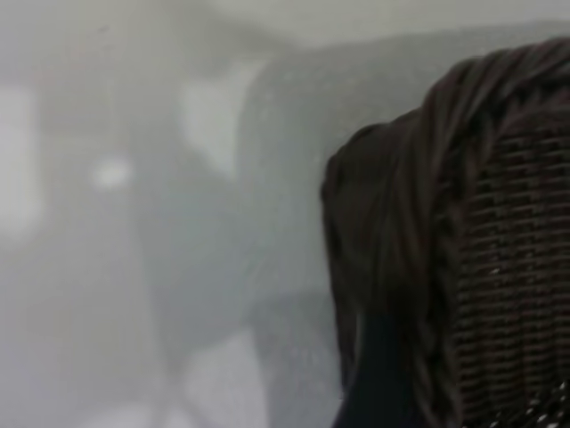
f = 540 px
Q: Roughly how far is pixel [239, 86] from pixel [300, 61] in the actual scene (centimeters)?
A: 2.6 centimeters
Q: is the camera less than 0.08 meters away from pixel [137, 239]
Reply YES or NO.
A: NO
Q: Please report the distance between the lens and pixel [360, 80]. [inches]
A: 8.6 inches
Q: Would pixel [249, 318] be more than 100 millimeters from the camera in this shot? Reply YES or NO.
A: YES
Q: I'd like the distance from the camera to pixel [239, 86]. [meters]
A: 0.199 meters
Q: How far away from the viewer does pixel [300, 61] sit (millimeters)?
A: 206 millimeters
